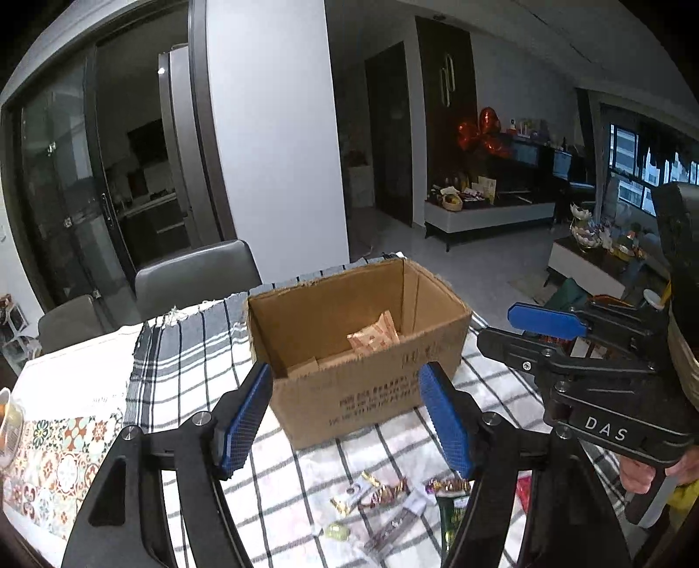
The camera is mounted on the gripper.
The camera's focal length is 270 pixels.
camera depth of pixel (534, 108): 6.9 ft
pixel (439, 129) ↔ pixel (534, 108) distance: 5.6 ft
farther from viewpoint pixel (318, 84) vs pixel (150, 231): Pixel (150, 231)
